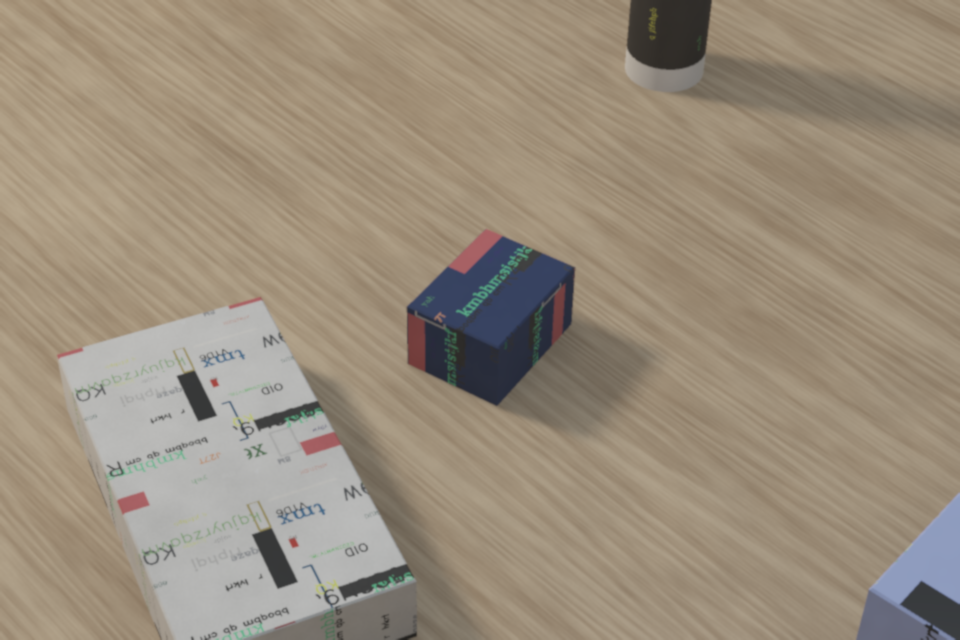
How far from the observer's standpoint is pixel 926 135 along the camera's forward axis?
0.988m

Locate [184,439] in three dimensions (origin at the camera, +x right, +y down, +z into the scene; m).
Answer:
(-0.124, 0.050, 0.766)

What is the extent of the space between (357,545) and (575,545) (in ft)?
0.334

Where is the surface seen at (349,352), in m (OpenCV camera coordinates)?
(-0.061, 0.015, 0.858)

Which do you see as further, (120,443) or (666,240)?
(666,240)

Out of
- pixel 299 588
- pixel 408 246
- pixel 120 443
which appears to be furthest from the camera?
pixel 408 246

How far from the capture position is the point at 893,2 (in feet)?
3.553

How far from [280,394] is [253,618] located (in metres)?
0.120

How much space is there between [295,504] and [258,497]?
0.016 m

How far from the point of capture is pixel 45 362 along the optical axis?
850 millimetres

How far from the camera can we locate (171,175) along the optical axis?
37.51 inches

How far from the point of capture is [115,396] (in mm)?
784

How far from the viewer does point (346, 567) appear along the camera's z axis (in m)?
0.717

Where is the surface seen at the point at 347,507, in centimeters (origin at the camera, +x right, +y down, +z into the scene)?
(-5.4, 7.6, 74.0)

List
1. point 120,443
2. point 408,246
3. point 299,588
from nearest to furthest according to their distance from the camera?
point 299,588 → point 120,443 → point 408,246

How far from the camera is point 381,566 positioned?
2.355 ft

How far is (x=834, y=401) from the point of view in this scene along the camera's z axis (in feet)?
2.755

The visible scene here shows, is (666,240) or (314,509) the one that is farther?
(666,240)

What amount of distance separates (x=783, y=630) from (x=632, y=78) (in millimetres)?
382

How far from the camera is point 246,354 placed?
2.637 ft

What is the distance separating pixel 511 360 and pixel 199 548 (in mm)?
177

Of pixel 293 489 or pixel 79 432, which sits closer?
pixel 293 489

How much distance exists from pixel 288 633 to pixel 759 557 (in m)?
0.205
